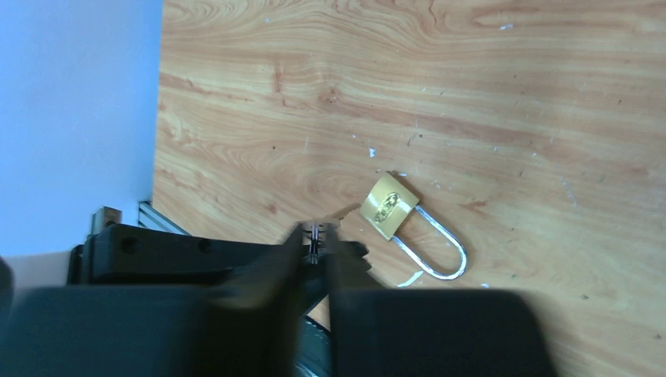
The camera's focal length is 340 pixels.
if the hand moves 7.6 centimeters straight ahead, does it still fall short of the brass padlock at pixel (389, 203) yes
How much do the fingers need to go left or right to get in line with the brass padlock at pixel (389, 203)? It comes to 2.5 inches to the right.
